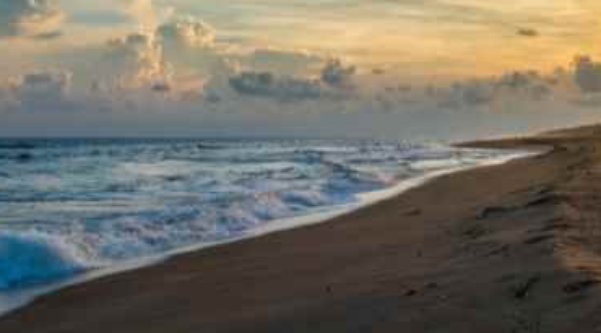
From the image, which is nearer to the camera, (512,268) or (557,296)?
(557,296)

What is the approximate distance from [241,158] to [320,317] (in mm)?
58104

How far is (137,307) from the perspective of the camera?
10.4 meters

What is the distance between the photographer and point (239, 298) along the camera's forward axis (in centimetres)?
1039

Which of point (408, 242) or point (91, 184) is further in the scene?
point (91, 184)

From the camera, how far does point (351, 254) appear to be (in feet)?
45.1

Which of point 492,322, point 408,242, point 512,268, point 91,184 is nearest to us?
point 492,322

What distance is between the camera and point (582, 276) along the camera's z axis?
8.13 metres

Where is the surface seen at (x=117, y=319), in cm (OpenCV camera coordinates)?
(-230, 192, 970)

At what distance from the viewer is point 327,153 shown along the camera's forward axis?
7989 centimetres

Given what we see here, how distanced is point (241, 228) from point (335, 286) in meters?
10.4

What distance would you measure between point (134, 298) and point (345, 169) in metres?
32.3

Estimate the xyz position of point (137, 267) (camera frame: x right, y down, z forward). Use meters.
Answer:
(-3.08, 1.90, 14.56)

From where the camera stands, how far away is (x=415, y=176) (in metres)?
40.3

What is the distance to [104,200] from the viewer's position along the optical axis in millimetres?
26099

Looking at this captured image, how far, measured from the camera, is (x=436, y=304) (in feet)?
26.3

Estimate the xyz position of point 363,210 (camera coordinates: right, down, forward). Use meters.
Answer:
(1.80, 1.29, 23.33)

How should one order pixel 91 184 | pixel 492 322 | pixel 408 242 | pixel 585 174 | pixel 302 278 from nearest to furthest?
pixel 492 322, pixel 302 278, pixel 408 242, pixel 585 174, pixel 91 184

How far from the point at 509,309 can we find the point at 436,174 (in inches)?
1307

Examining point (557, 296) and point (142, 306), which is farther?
point (142, 306)

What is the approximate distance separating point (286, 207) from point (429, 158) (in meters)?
40.7

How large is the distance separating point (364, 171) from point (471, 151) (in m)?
41.2

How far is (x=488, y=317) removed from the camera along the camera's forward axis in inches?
284
